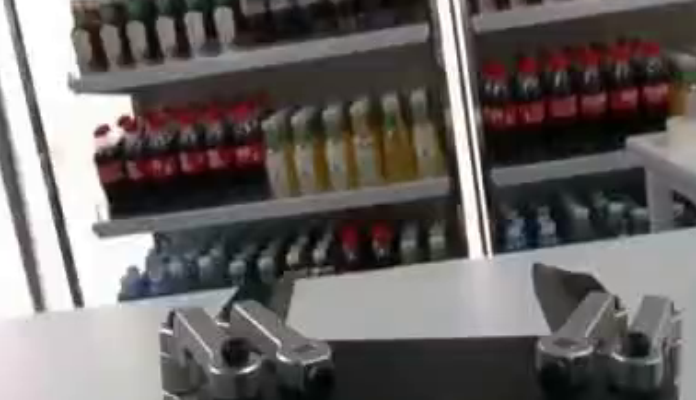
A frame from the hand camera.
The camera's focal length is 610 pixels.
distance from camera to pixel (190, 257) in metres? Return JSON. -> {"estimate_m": 1.6}
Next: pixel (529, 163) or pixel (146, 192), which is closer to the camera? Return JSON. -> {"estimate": "pixel (529, 163)"}
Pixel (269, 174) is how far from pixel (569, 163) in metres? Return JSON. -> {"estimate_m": 0.7}
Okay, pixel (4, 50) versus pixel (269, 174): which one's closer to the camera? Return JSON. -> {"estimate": "pixel (269, 174)"}
